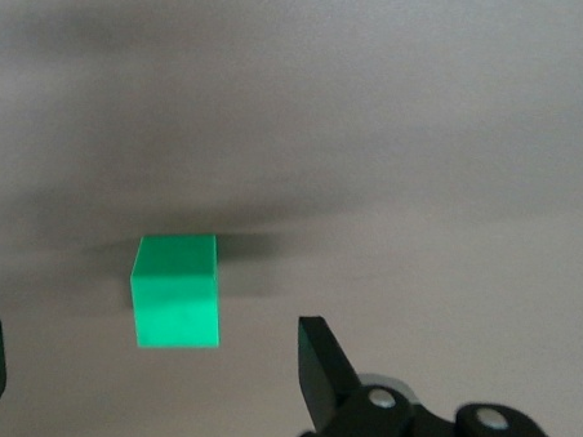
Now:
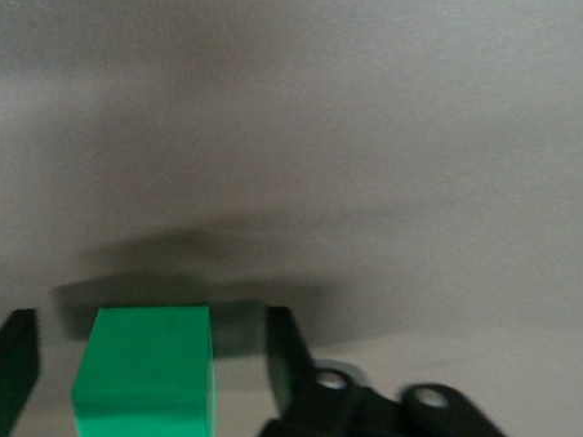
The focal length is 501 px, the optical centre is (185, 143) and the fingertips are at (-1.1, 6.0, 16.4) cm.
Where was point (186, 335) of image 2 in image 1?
[202, 250]
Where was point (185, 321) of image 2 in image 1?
[200, 243]
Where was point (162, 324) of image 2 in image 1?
[183, 243]
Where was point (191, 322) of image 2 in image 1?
[205, 244]
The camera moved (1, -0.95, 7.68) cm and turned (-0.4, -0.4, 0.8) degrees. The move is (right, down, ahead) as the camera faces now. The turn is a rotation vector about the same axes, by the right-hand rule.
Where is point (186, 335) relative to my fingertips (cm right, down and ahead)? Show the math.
Same point in image 1: (202, 250)
Lens distortion: small
With the camera's turn undone = (202, 250) rotated by (0.4, 0.4, -0.8) degrees = (207, 246)
Disparity in y = 246 - 335 = -89 px
Pixels from centre = 246 - 143 = 103 px
Depth = (focal length · move down - pixels from centre · move ahead) / disparity = (501 · (-0.95) - 103 · 7.68) / (-89) = (-475.95 - 791.04) / (-89) = -1266.99 / (-89) = 14.2 cm
Right of the camera = (x - centre x) · depth / focal length = (186 - 185) · 14.2 / 501 = 0.0 cm
Down from the camera = (y - centre y) · depth / focal length = (335 - 143) · 14.2 / 501 = 5.4 cm
From the fingertips = (right, down, depth) - fingertips = (0.0, 5.4, 14.2) - (-1.1, 6.0, 16.4) = (1.1, -0.6, -2.2) cm
Between the fingers? yes
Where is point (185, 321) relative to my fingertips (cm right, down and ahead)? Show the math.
Same point in image 1: (200, 243)
Lens distortion: small
With the camera's turn undone = (200, 243) rotated by (0.4, 0.4, -0.8) degrees = (205, 239)
Disparity in y = 239 - 321 = -82 px
Pixels from centre = 239 - 143 = 96 px
Depth = (focal length · move down - pixels from centre · move ahead) / disparity = (501 · (-0.95) - 96 · 7.68) / (-82) = (-475.95 - 737.28) / (-82) = -1213.23 / (-82) = 14.8 cm
Right of the camera = (x - centre x) · depth / focal length = (185 - 185) · 14.8 / 501 = 0.0 cm
Down from the camera = (y - centre y) · depth / focal length = (321 - 143) · 14.8 / 501 = 5.3 cm
From the fingertips = (right, down, depth) - fingertips = (0.0, 5.3, 14.8) - (-1.1, 6.0, 16.4) = (1.1, -0.7, -1.6) cm
Between the fingers? yes
